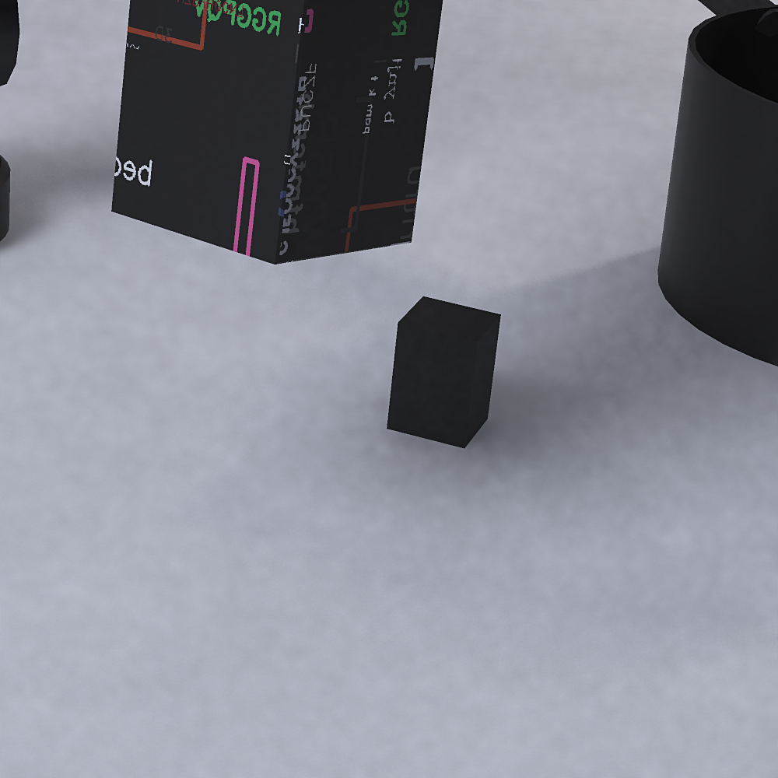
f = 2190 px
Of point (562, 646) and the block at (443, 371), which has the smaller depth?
Point (562, 646)

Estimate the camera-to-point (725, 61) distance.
1.052 m

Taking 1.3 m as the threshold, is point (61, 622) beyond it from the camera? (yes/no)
No

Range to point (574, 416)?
0.899 m

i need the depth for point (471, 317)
0.863 m

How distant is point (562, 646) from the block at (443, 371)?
0.152 m

